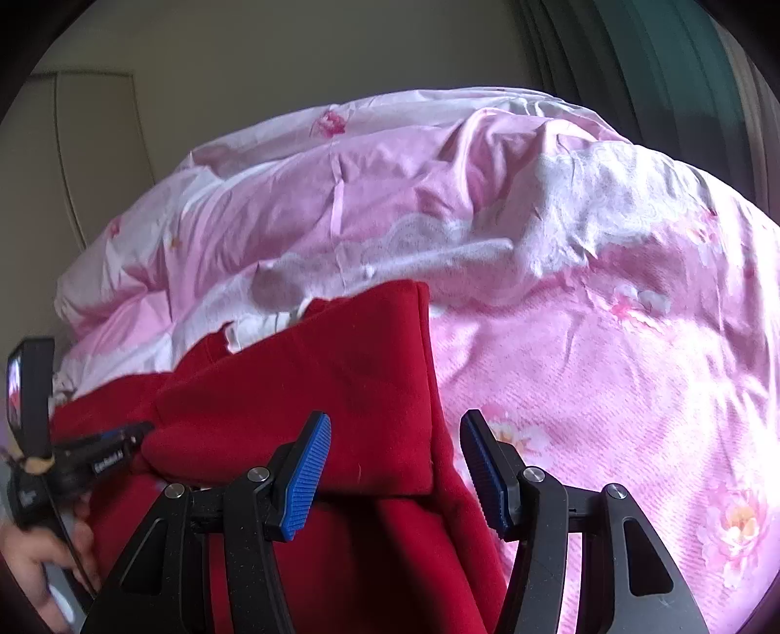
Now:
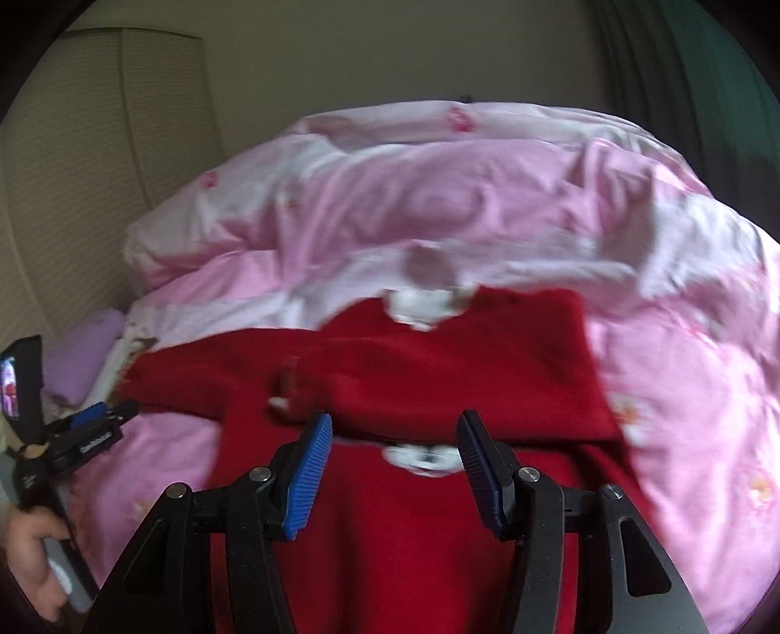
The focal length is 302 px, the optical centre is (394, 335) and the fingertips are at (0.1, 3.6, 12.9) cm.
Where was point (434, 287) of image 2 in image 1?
[281, 310]
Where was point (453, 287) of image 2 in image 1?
[296, 307]
